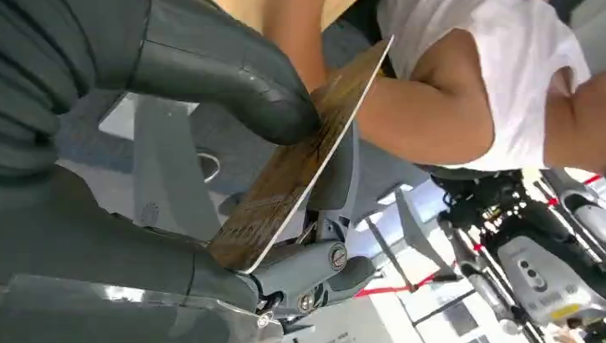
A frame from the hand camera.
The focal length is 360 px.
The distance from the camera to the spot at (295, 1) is 44.9 cm.
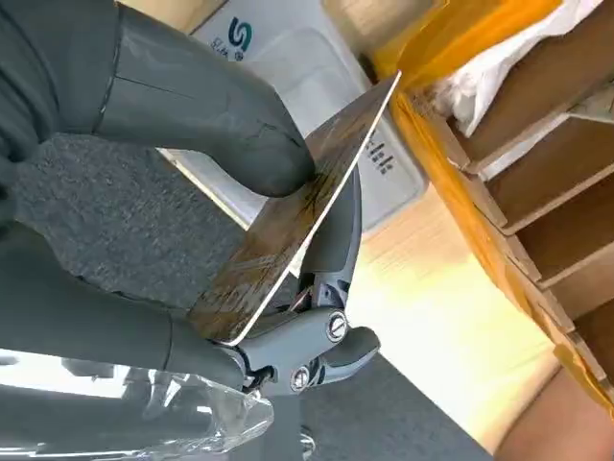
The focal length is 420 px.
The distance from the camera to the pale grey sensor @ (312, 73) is 18.5 cm.
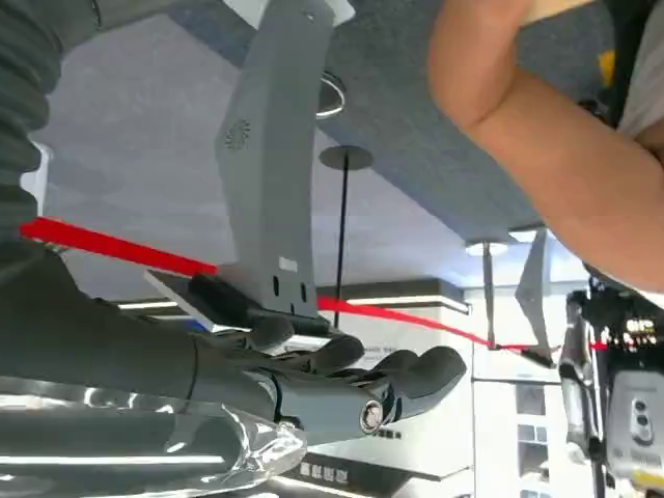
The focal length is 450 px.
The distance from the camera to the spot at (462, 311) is 491.6 cm.
